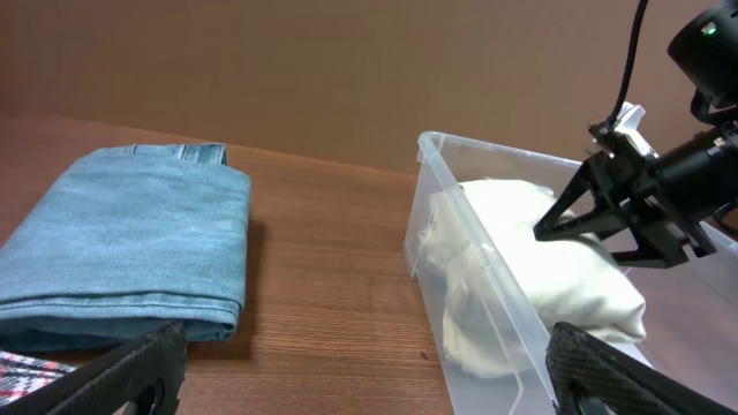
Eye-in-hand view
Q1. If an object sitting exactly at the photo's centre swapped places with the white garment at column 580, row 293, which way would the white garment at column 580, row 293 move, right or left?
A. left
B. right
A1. A

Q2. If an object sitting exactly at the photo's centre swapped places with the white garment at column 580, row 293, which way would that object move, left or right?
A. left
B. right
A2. B

